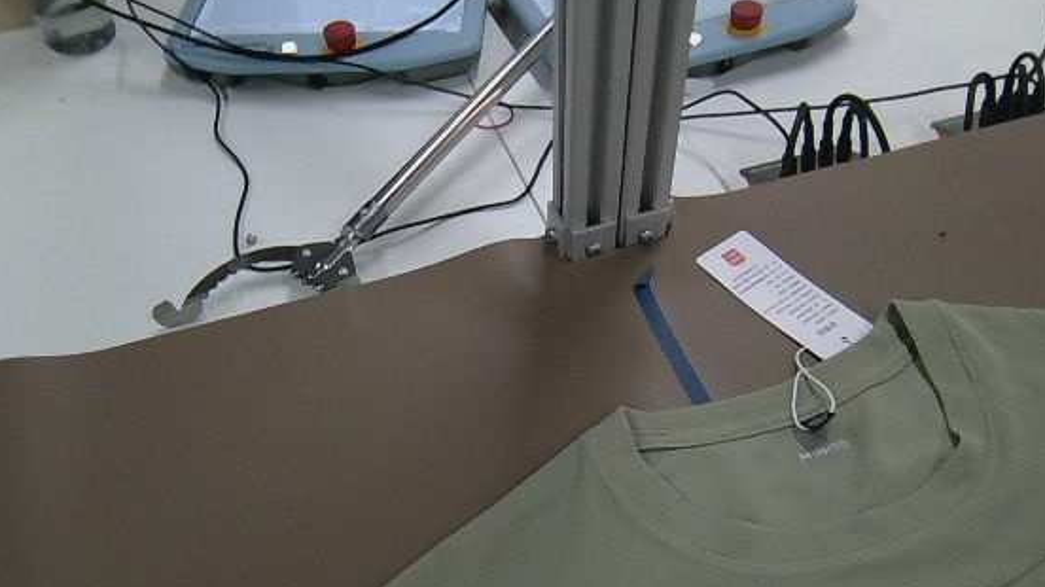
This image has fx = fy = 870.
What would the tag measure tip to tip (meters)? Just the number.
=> 0.095
